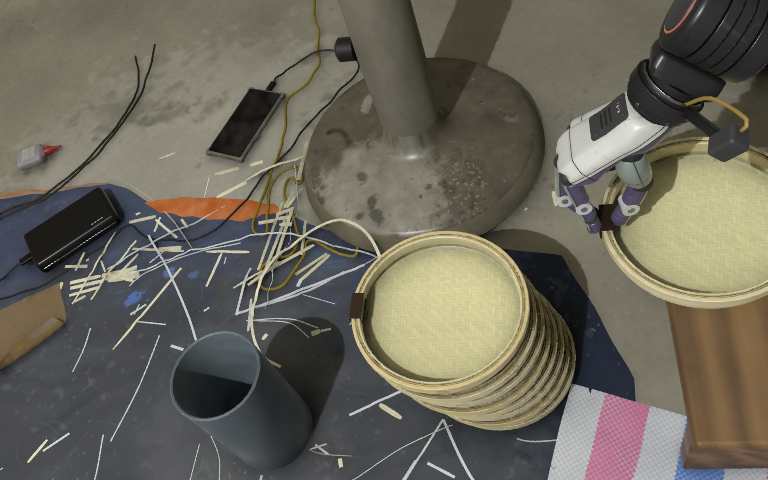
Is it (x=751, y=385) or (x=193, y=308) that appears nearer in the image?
(x=751, y=385)

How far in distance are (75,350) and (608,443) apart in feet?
2.604

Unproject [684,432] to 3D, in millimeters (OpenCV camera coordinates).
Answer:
(351, 225, 850)

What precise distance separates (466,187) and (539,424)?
1.163 feet

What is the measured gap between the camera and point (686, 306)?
2.460 ft

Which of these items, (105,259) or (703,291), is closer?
(703,291)

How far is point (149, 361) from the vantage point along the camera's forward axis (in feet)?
3.558

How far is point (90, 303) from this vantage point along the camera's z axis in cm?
117.4

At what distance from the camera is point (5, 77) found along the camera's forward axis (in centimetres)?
158.8

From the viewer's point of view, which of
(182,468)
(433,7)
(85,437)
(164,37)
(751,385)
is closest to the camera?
(751,385)

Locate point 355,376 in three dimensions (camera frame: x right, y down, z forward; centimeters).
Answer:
(-3.9, 18.6, 99.1)

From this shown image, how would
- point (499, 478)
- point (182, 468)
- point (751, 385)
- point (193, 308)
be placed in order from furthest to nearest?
point (193, 308)
point (182, 468)
point (499, 478)
point (751, 385)

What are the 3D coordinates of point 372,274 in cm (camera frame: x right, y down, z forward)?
(-1.3, 3.9, 82.1)

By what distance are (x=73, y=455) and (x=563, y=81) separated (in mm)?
941

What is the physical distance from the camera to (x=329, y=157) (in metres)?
1.162

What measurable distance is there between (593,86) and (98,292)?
869 millimetres

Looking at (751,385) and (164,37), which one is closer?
(751,385)

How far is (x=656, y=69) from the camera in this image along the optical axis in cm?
58.9

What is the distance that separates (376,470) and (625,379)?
1.081ft

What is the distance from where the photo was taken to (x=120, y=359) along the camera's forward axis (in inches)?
43.30

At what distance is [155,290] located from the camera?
1.158 metres

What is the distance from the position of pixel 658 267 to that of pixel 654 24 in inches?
25.92

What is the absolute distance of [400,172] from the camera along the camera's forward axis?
3.614ft
